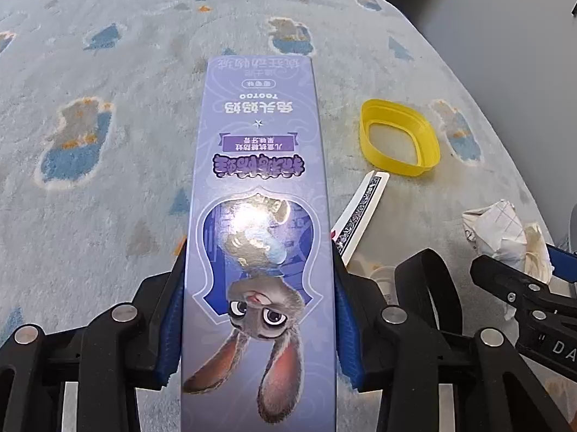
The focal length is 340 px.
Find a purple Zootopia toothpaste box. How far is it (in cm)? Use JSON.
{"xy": [258, 336], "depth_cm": 8.3}
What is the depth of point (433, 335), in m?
0.067
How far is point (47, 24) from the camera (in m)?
0.306
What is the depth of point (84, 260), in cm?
16.6
